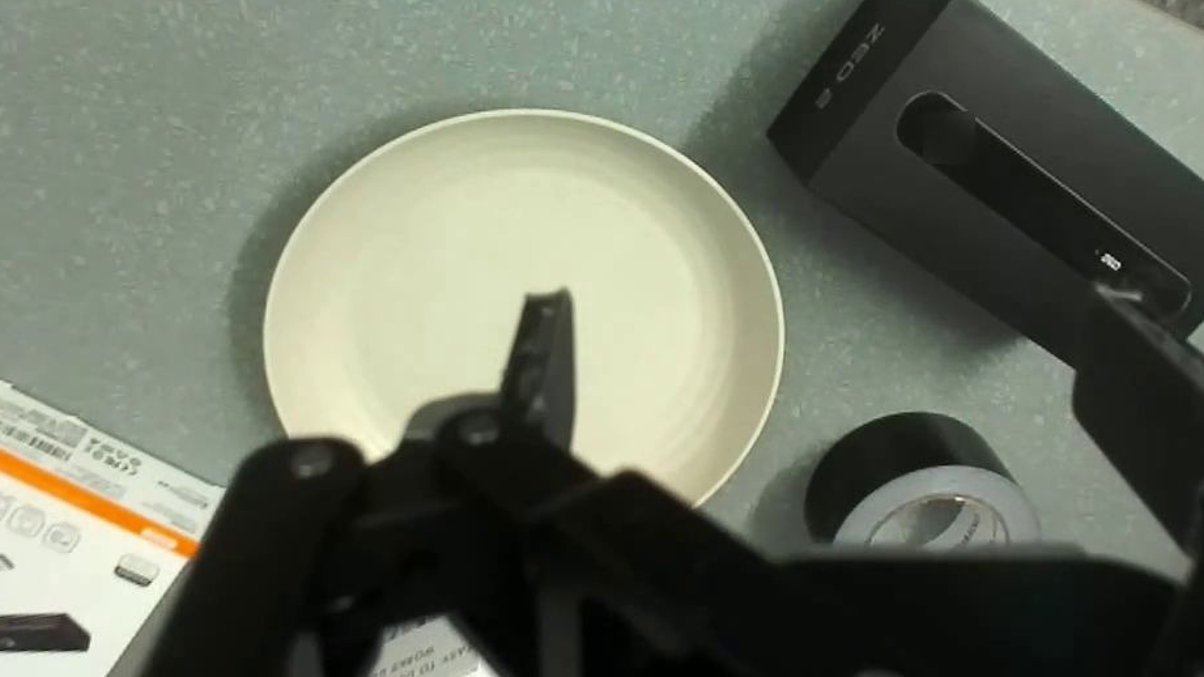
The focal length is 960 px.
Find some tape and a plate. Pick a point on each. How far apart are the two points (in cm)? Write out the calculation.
Tape: pixel (894, 463), depth ~ 50.4 cm
Plate: pixel (450, 260), depth ~ 48.3 cm
Difference in the image plane ~ 25.3 cm
Depth difference = 50.4 - 48.3 = 2.1 cm
Straight-line distance = sqrt(difference in the image plane**2 + depth difference**2) = sqrt(25.3**2 + 2.1**2) = 25.4 cm
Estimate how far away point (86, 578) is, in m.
0.487
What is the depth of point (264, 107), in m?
0.452
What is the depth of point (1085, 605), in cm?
8.9
